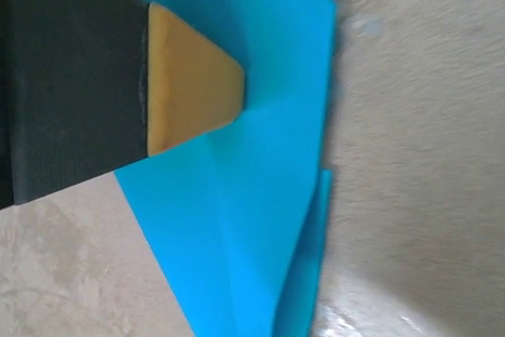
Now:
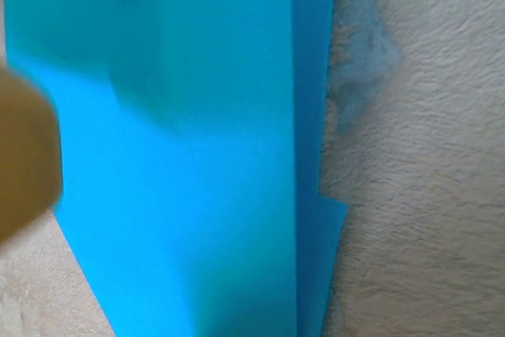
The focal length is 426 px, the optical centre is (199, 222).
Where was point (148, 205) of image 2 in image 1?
[204, 189]
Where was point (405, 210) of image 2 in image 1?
[352, 172]
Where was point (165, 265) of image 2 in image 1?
[215, 227]
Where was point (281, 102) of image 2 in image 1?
[284, 118]
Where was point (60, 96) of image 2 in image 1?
hidden
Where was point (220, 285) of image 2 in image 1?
[251, 233]
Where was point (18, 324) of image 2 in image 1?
[96, 298]
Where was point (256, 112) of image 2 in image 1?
[270, 125]
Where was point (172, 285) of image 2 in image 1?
[219, 240]
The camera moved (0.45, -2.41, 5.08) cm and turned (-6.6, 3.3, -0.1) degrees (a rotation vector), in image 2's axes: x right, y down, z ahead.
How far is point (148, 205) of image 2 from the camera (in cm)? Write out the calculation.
Match in image 1: (204, 189)
Lens distortion: small
Without the rotation = (204, 189) rotated by (6.6, -3.3, 0.1) degrees = (179, 139)
Disparity in y = 139 - 205 = -66 px
Pixels from centre = 139 - 222 = -83 px
Depth = (focal length · move down - pixels from centre · move ahead) / disparity = (426 · (-2.41) - (-83) · 5.08) / (-66) = (-1026.66 - (-421.64)) / (-66) = -605.02 / (-66) = 9.2 cm
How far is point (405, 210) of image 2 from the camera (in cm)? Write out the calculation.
Match in image 1: (352, 172)
Lens distortion: small
Without the rotation = (352, 172) rotated by (6.6, -3.3, 0.1) degrees = (328, 123)
Disparity in y = 123 - 210 = -87 px
Pixels from centre = 123 - 222 = -99 px
Depth = (focal length · move down - pixels from centre · move ahead) / disparity = (426 · (-2.41) - (-99) · 5.08) / (-87) = (-1026.66 - (-502.92)) / (-87) = -523.74 / (-87) = 6.0 cm
